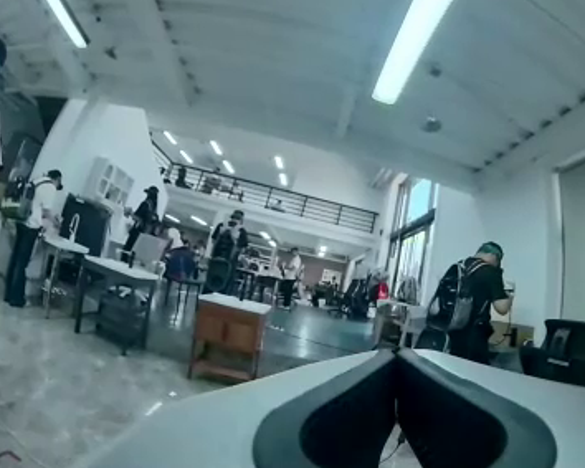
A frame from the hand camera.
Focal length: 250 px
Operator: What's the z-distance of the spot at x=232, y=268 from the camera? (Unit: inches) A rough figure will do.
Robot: Approximately 135 in.
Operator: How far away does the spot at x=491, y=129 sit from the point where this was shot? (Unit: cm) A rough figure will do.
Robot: About 178 cm from the camera.
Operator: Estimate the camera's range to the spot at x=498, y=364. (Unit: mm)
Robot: Approximately 1217 mm.
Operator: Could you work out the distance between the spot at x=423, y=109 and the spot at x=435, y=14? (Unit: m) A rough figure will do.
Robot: Roughly 1.17 m.
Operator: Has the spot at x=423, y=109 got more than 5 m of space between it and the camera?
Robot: No
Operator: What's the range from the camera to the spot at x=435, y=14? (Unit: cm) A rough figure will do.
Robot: Roughly 89 cm from the viewpoint.
